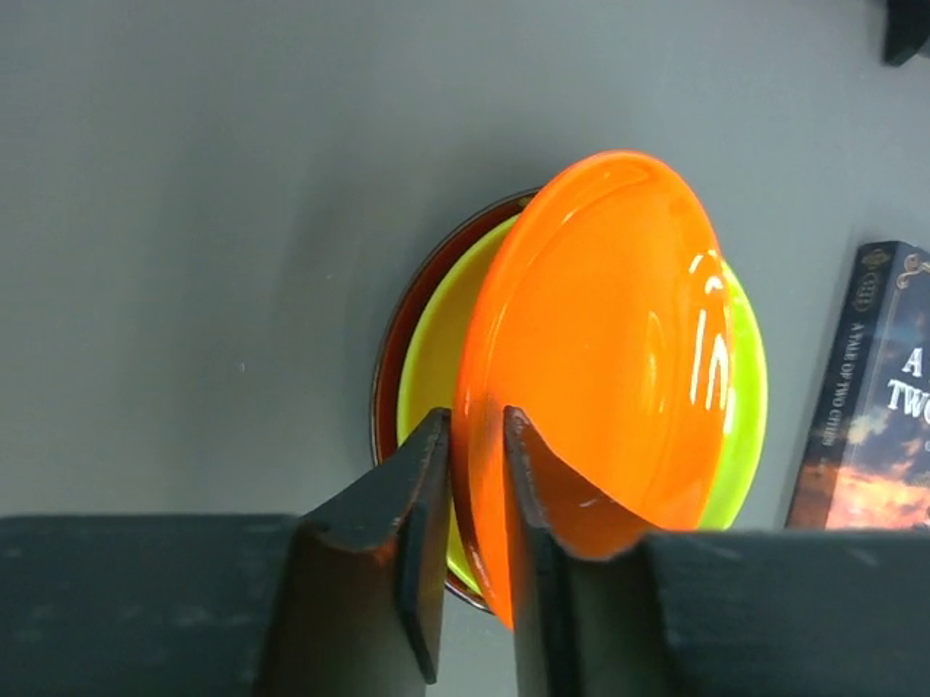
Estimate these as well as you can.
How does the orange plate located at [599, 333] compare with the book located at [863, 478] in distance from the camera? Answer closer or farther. Closer
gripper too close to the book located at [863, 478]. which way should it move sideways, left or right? Left
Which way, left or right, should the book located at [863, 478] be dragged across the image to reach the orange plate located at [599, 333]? Left
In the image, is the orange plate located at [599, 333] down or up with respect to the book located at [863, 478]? Up
